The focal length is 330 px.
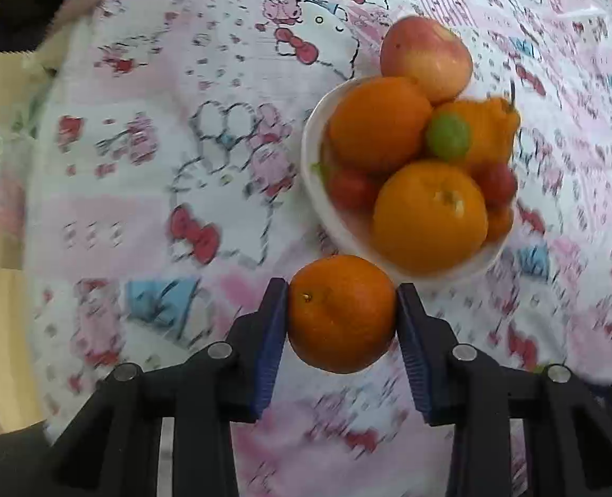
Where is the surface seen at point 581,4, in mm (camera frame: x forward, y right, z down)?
(348, 580, -505)

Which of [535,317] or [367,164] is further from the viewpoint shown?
[535,317]

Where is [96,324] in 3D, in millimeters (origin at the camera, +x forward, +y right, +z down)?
(188, -145, 57)

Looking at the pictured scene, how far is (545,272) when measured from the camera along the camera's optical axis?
0.27 metres

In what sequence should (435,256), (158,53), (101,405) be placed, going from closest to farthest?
(101,405)
(435,256)
(158,53)

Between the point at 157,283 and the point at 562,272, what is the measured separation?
374 millimetres

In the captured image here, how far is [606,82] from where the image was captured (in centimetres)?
38.7

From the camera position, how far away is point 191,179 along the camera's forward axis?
22.8cm

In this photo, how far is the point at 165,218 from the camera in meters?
0.22

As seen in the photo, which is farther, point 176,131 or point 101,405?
point 176,131

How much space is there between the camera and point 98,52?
23.6 cm

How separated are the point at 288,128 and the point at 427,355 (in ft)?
0.73

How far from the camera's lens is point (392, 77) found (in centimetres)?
20.7

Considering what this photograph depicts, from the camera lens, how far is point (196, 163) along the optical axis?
23.2 centimetres

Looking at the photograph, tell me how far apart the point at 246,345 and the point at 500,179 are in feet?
0.69

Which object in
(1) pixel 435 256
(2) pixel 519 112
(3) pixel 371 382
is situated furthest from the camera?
(2) pixel 519 112

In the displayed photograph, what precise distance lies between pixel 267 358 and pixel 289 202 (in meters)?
0.17

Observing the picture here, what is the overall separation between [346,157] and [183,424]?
210 mm

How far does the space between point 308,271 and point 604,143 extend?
54.9 centimetres

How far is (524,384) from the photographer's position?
0.210 ft

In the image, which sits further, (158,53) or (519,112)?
(519,112)

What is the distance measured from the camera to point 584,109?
1.130 feet

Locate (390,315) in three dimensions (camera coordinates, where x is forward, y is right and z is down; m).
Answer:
(0.108, 0.029, 0.024)
